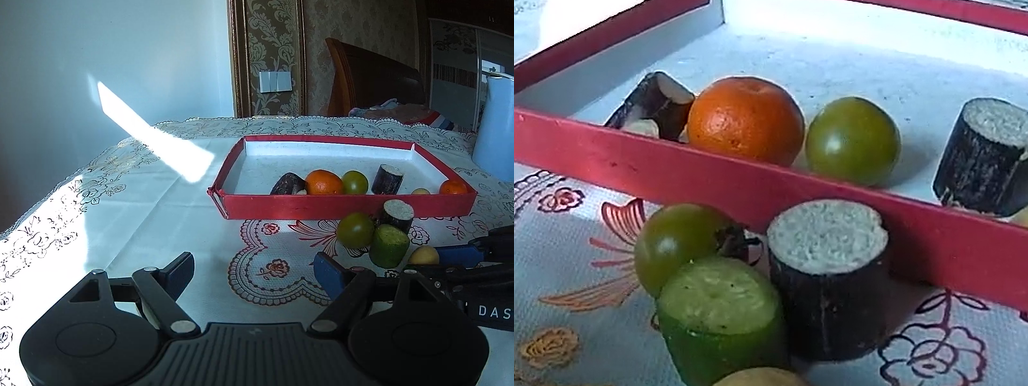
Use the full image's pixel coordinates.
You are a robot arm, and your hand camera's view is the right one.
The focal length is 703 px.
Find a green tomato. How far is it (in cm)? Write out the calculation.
Location: (686, 242)
Opposite edges: (634, 268), (718, 211)
Apparent size = √((718 − 634)² + (268 − 211)²) = 102 px
Physical size ≈ 3.0 cm
Distance from the camera = focal length × physical size / apparent size = 703 × 3.0 / 102 = 20.7 cm
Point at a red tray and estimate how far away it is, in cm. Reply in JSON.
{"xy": [968, 237], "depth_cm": 19.2}
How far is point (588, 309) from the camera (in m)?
0.22
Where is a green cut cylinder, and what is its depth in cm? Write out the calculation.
Location: (724, 317)
Opposite edges: (663, 340), (779, 300)
Apparent size = √((779 − 663)² + (340 − 300)²) = 123 px
Physical size ≈ 3.1 cm
Distance from the camera = focal length × physical size / apparent size = 703 × 3.1 / 123 = 17.7 cm
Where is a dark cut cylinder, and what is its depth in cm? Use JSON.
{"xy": [832, 275], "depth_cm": 17.6}
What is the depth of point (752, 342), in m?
0.17
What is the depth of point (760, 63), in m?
0.36
